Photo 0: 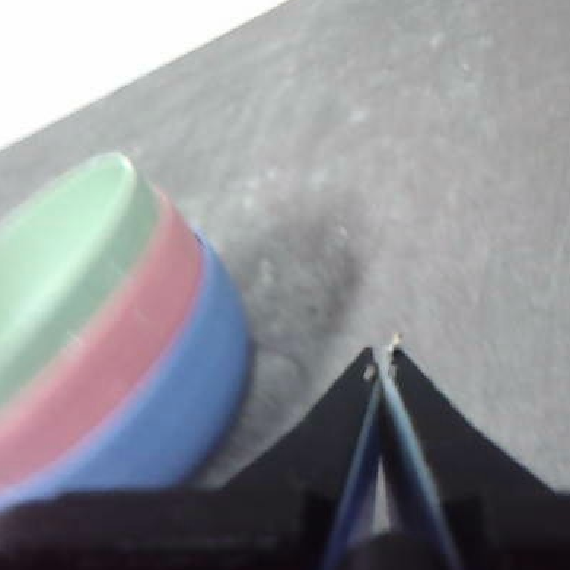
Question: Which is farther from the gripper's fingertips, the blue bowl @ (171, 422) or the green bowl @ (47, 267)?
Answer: green bowl

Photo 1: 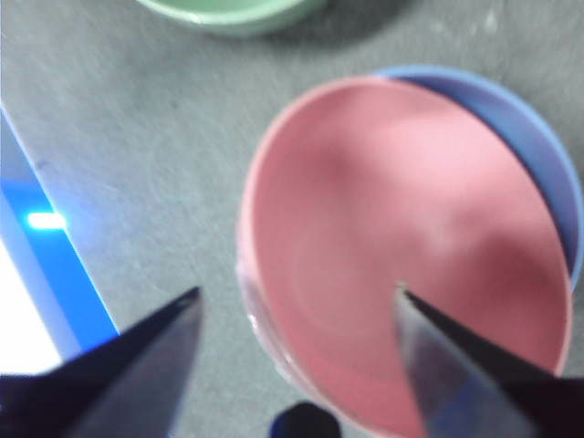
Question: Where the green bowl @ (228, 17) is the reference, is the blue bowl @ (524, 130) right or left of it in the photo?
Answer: right

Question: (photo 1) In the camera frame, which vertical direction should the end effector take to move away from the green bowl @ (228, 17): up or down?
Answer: down

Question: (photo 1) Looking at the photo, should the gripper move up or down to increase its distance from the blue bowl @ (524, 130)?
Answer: down

